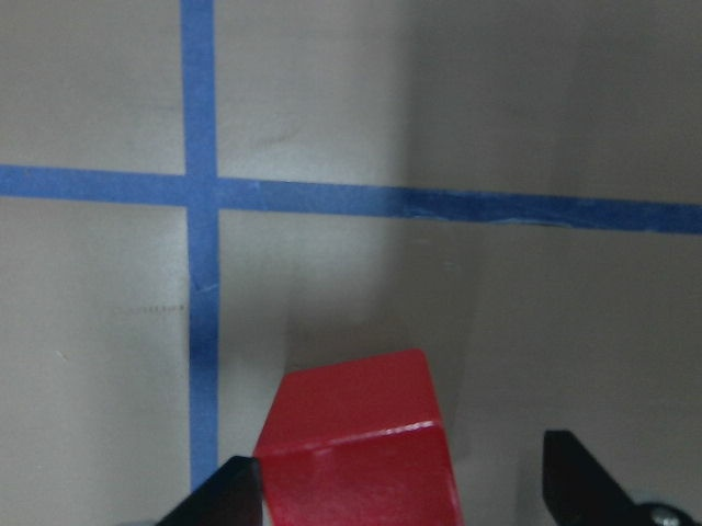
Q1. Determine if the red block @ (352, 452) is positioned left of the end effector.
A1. yep

